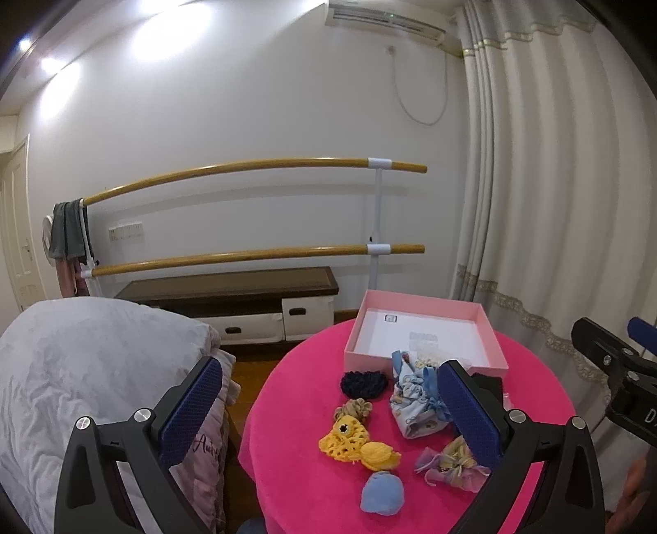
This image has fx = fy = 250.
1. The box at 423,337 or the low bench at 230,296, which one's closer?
box
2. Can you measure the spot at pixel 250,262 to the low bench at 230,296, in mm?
364
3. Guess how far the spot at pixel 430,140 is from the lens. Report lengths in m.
1.437
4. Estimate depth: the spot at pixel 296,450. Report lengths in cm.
28.8
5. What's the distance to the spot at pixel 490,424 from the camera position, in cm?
6.6
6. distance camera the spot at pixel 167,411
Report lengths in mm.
71
